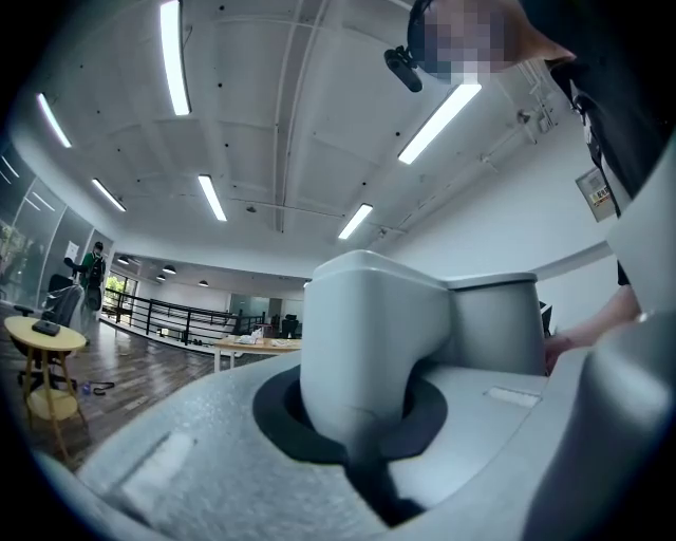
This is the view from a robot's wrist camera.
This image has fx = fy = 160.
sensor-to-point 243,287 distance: 5.05 m
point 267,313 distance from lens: 5.33 m
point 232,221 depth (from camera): 3.85 m
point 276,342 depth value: 1.64 m
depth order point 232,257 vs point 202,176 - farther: point 232,257
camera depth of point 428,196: 2.70 m
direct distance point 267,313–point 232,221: 3.31 m
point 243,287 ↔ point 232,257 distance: 1.75 m
